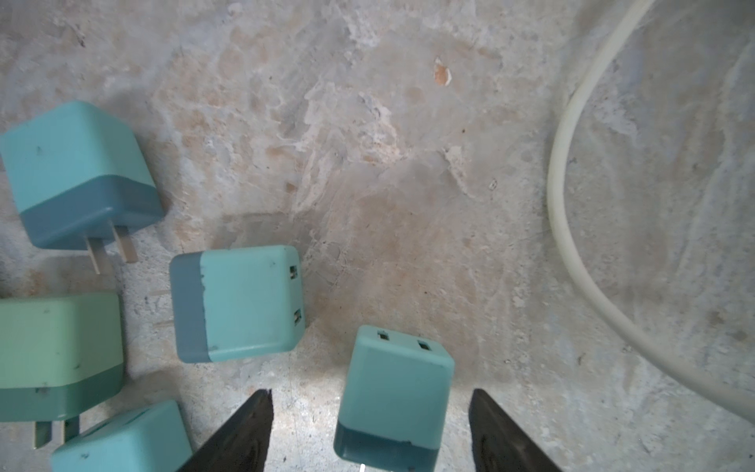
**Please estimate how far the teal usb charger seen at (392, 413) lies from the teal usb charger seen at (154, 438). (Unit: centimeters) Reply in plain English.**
It's about 10.1 cm.

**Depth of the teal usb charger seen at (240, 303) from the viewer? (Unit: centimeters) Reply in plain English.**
It's roughly 10.3 cm from the lens.

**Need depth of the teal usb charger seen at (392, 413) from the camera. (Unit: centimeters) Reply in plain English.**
Estimated at 10.3 cm.

